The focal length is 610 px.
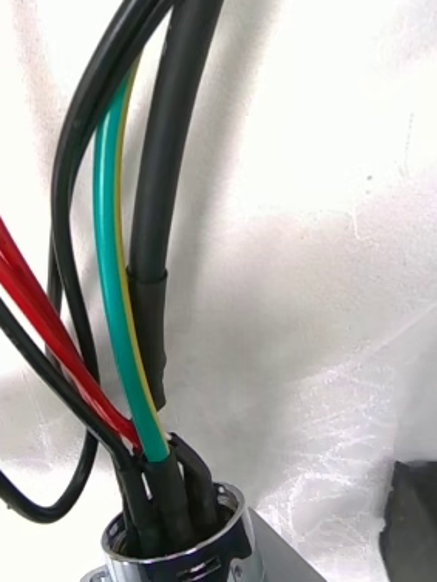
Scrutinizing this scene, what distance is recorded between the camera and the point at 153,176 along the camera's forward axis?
70 millimetres

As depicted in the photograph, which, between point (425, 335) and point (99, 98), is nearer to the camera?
point (99, 98)

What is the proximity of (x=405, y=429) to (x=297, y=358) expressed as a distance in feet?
0.066

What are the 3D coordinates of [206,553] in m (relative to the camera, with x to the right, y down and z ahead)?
(-0.002, 0.032, 0.080)

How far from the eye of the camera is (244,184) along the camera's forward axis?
0.079 m

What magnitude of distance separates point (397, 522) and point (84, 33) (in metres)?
0.089

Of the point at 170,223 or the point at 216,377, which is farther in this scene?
the point at 216,377

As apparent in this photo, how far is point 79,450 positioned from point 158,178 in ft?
0.187

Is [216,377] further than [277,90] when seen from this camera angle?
Yes

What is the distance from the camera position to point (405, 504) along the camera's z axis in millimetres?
103

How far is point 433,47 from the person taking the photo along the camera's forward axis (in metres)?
0.068

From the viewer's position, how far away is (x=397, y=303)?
0.086 m

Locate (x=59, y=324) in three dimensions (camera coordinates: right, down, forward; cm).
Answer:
(-2.0, 0.4, 7.5)

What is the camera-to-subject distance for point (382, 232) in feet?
0.263

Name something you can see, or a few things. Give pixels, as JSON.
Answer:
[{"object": "wires", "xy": [119, 230]}]

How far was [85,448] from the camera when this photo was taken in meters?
0.099

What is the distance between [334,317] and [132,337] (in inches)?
1.16

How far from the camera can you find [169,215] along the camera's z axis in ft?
0.240
